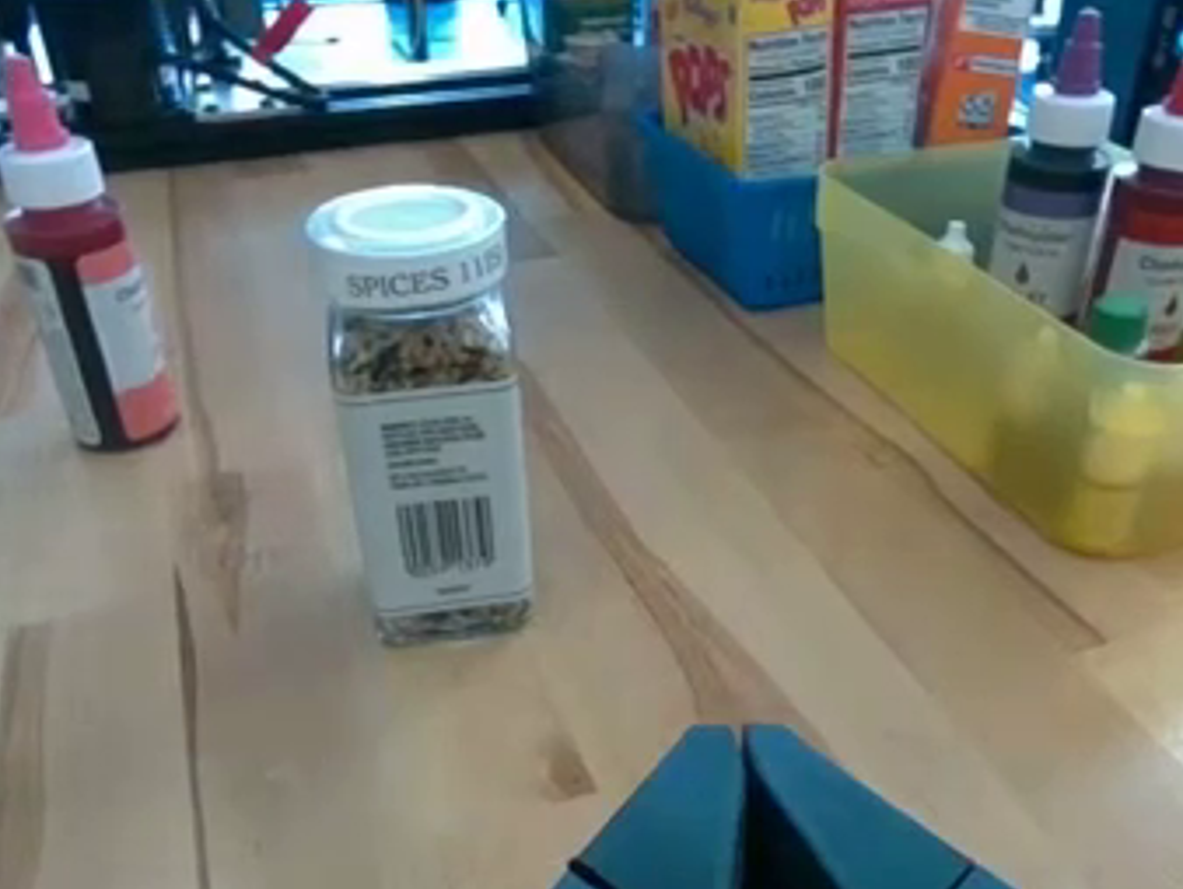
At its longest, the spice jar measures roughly 11.1 cm.
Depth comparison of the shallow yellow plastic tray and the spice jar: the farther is the shallow yellow plastic tray.
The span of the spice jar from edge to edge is 4.1 cm.
